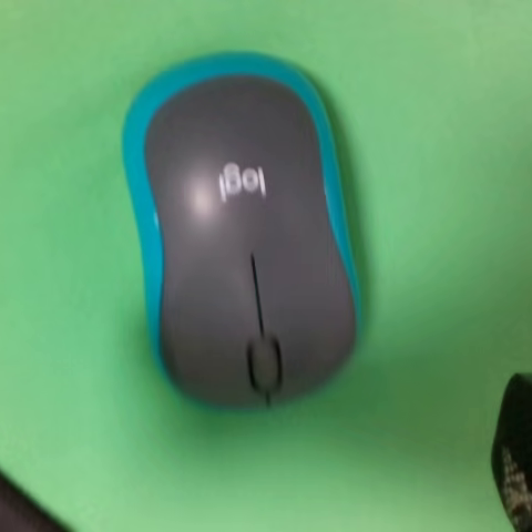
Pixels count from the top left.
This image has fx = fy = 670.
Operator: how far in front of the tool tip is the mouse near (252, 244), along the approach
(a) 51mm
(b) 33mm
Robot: a
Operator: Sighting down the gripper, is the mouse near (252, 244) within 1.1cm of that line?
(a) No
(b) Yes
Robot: a
